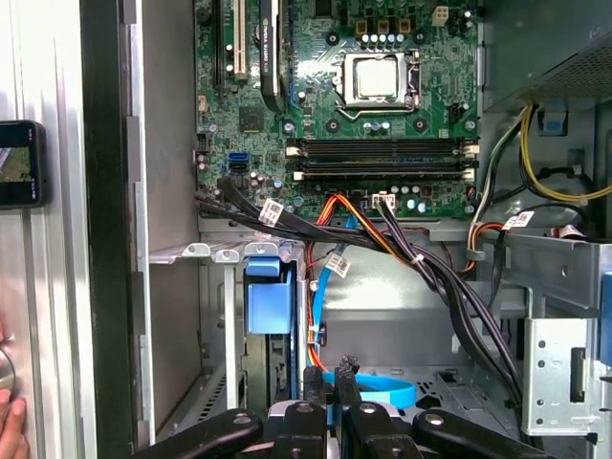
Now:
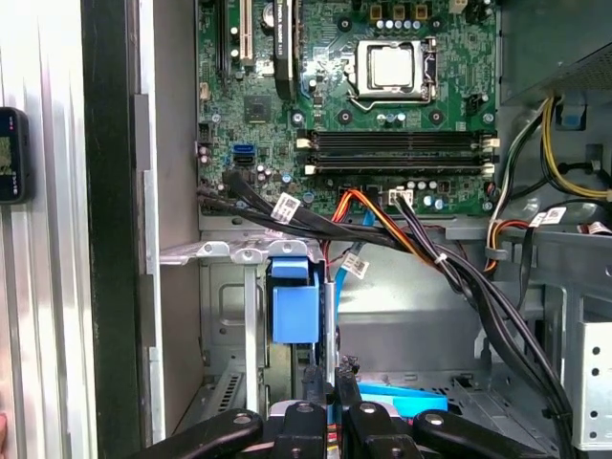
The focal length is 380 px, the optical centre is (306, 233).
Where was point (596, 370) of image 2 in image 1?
[542, 362]
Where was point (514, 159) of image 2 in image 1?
[496, 164]
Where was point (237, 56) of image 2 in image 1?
[232, 71]
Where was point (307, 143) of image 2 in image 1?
[296, 151]
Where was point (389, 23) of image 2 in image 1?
[374, 37]
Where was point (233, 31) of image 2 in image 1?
[228, 47]
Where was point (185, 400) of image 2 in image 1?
[181, 386]
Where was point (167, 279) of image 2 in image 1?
[164, 277]
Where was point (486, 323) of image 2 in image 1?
[455, 320]
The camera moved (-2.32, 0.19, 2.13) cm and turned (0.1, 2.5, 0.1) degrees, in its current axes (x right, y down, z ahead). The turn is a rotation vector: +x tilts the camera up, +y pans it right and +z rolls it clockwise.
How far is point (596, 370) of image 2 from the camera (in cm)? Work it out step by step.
In image 1: (542, 362)
Lens distortion: small
Corrected for the turn = (542, 362) rotated by (-0.1, -2.5, -0.1) degrees = (520, 359)
Shift in x = 520 - 596 = -76 px
Pixels from centre = 520 - 306 = 214 px
Depth = (focal length · move right - pixels from centre · move ahead) / shift = (380 · (-2.32) - 214 · 2.13) / (-76) = (-881.6 - 455.82) / (-76) = -1337.42 / (-76) = 17.6 cm
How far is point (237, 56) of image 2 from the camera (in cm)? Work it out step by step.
In image 1: (232, 71)
Lens distortion: small
Corrected for the turn = (232, 71) rotated by (-0.1, -2.5, -0.1) degrees = (214, 70)
Shift in x = 214 - 237 = -23 px
Pixels from centre = 214 - 306 = -92 px
Depth = (focal length · move right - pixels from centre · move ahead) / shift = (380 · (-2.32) - (-92) · 2.13) / (-23) = (-881.6 - (-195.96)) / (-23) = -685.64 / (-23) = 29.8 cm
